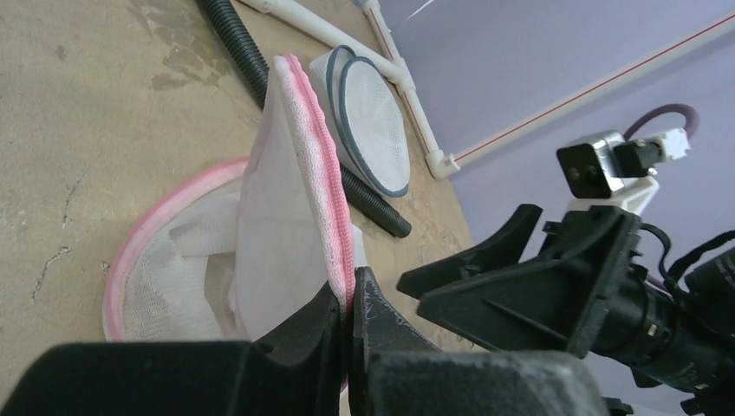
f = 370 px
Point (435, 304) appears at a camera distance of 0.202 m.
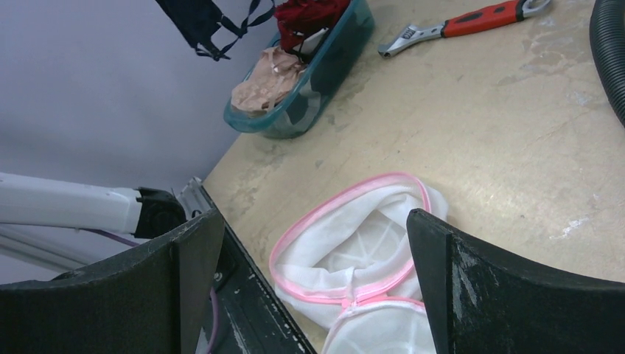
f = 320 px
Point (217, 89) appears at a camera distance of 0.760 m.
